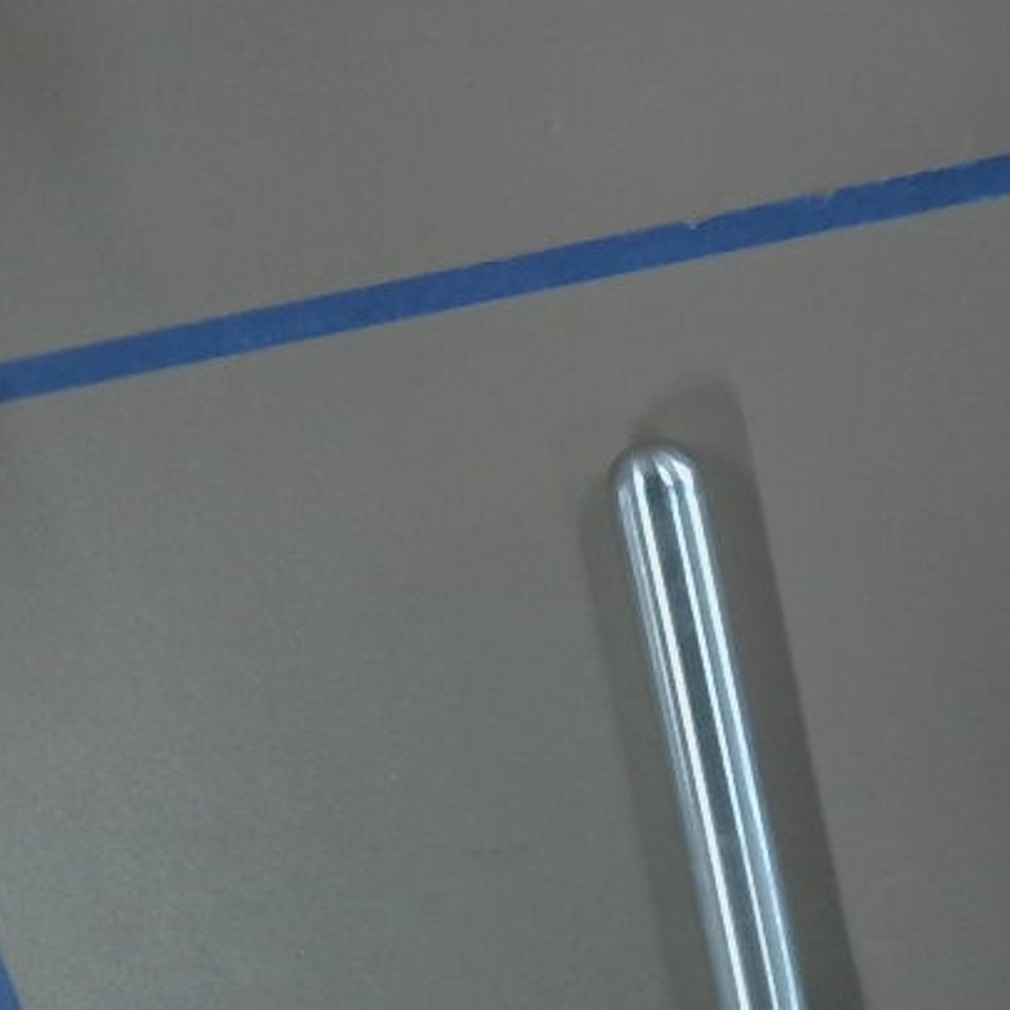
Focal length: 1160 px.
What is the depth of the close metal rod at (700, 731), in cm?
30.1
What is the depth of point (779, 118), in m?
0.28
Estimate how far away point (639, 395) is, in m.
0.29
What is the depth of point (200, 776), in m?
0.31
